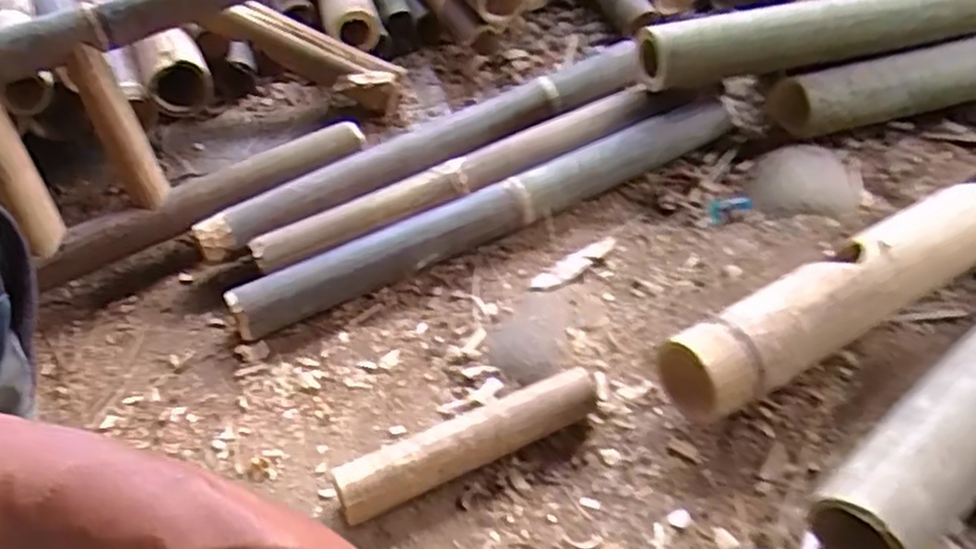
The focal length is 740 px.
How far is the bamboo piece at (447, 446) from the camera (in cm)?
66.0
